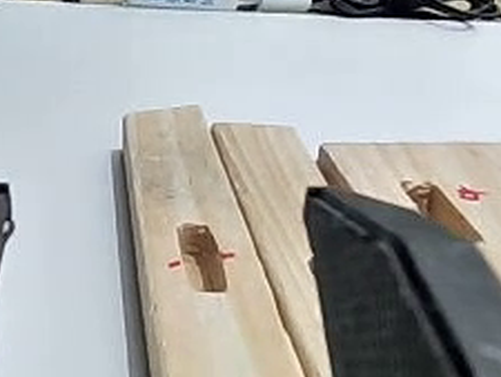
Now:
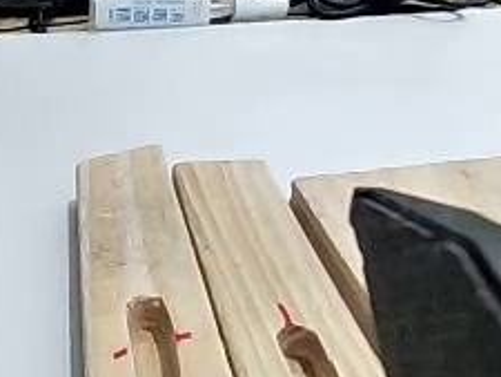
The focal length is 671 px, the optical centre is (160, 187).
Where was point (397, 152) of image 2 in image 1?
[415, 131]
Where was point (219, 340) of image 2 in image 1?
[258, 260]
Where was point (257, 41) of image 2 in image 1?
[281, 29]
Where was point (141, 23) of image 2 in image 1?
[173, 3]
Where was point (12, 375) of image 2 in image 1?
[68, 283]
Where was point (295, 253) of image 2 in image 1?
hidden
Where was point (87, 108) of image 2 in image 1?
[123, 73]
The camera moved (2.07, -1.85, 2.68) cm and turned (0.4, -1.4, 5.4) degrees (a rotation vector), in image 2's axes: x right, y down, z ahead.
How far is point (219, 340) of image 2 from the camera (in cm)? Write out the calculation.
In image 1: (258, 260)
Lens distortion: small
With the camera's turn undone = (258, 260) rotated by (-0.4, 1.4, -5.4) degrees = (282, 255)
Disparity in y = 255 − 340 = -85 px
Pixels from centre = 255 − 187 = 68 px
Depth = (focal length × move down − pixels from centre × move ahead) ÷ disparity = (671 × (-1.85) − 68 × 2.68) ÷ (-85) = (-1241.35 − 182.24) ÷ (-85) = -1423.59 ÷ (-85) = 16.7 cm
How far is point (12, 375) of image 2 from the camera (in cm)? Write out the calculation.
In image 1: (68, 283)
Lens distortion: small
With the camera's turn undone = (68, 283) rotated by (-0.4, 1.4, -5.4) degrees = (94, 295)
Disparity in x = 94 − 12 = 82 px
Pixels from centre = 94 − 160 = -66 px
Depth = (focal length × move right − pixels from centre × move ahead) ÷ disparity = (671 × 2.07 − (-66) × 2.68) ÷ 82 = (1388.97 − (-176.88)) ÷ 82 = 1565.85 ÷ 82 = 19.1 cm
